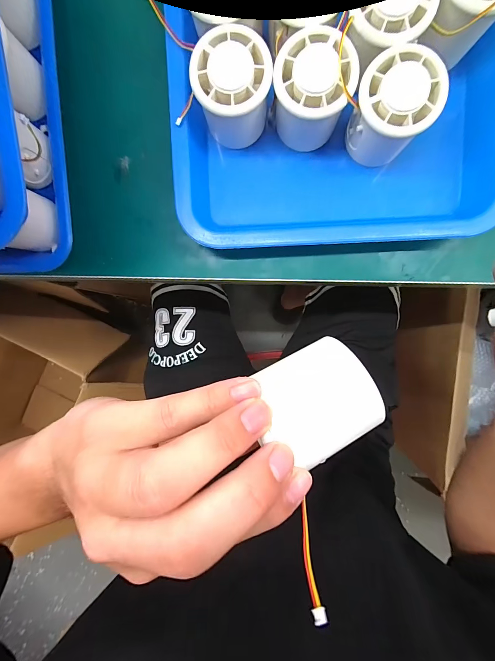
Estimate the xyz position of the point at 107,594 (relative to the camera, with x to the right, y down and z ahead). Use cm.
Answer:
(-10.6, 19.8, 21.8)

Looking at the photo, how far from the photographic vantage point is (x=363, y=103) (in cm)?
19.9

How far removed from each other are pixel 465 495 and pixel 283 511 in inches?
9.92

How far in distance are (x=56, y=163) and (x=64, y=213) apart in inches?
1.63

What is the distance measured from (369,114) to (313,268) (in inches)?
4.60

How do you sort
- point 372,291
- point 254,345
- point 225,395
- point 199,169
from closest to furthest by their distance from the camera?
1. point 225,395
2. point 199,169
3. point 372,291
4. point 254,345

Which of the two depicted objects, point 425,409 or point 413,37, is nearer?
point 413,37

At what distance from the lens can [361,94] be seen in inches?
7.88

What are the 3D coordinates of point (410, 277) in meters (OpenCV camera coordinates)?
(0.147, -0.048, 0.262)

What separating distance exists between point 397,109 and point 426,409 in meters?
0.613

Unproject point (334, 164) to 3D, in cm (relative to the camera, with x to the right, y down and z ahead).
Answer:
(7.7, -14.7, 25.7)

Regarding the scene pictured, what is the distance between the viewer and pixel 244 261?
270 millimetres

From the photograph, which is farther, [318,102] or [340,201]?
[340,201]

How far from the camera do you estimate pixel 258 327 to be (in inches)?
41.19

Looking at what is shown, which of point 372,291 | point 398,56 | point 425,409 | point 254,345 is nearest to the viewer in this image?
point 398,56

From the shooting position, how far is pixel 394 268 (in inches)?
10.41

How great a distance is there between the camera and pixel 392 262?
0.264m

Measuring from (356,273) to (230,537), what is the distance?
239mm

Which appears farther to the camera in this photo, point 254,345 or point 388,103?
point 254,345

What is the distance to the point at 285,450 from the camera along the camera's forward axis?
116 millimetres

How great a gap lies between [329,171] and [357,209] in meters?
0.042

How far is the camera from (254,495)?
0.098 meters

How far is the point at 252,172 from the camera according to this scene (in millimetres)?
265
